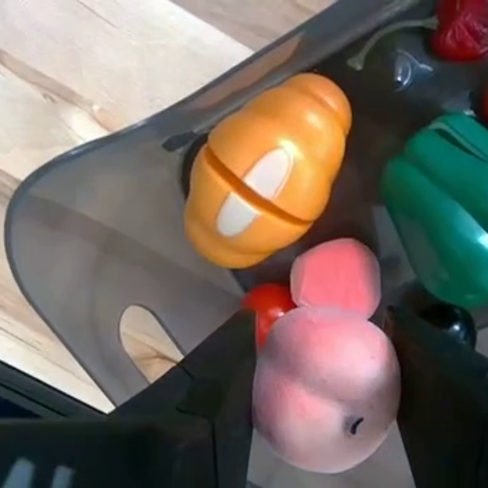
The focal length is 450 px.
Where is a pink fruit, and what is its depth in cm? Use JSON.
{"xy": [327, 373], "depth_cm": 8.5}
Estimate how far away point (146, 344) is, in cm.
20.2
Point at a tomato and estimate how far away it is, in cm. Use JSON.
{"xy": [266, 300], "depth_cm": 16.2}
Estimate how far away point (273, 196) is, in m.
0.132
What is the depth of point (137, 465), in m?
0.038
